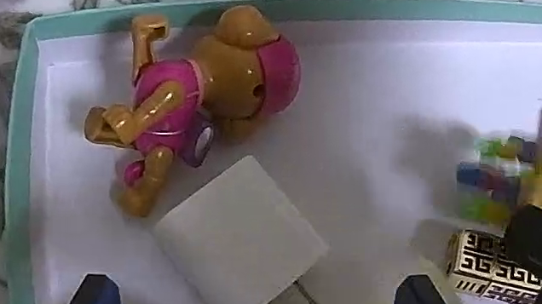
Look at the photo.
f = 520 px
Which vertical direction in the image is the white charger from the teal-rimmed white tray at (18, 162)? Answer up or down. down
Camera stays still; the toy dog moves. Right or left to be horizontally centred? right
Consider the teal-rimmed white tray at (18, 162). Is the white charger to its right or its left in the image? right
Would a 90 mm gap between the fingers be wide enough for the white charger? Yep.
